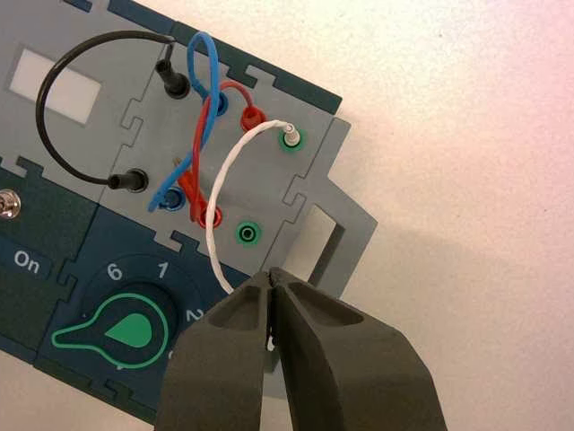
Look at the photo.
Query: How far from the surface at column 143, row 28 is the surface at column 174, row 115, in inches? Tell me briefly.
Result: Roughly 1.9 in.
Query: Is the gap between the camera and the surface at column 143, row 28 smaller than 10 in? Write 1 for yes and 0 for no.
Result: 1
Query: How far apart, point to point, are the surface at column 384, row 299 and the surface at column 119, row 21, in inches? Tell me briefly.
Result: It's about 8.3 in.
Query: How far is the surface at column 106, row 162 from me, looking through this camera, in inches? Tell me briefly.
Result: The surface at column 106, row 162 sits about 7.9 in away.
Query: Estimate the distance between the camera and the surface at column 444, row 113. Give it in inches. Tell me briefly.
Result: Maybe 8.5 in.
